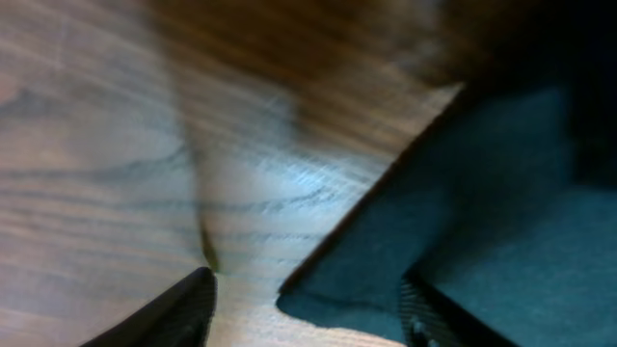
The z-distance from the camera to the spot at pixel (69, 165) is 0.072 metres.
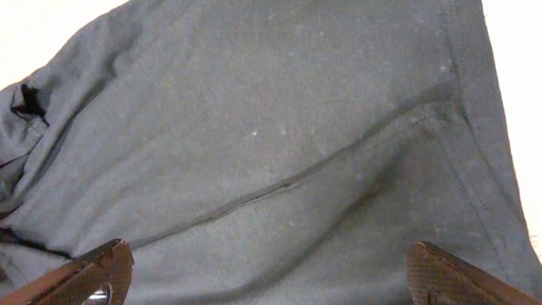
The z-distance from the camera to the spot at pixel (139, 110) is 0.280 metres.
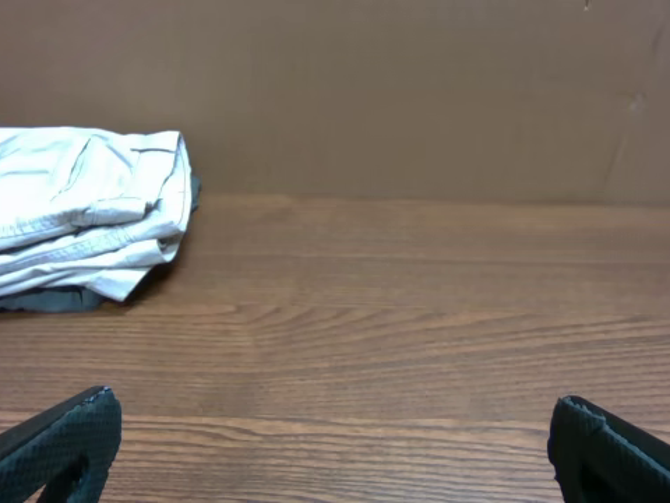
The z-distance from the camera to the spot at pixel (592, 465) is 0.080 metres.
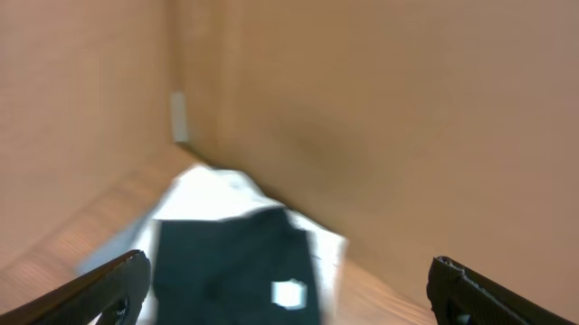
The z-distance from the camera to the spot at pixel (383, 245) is 0.458 metres.
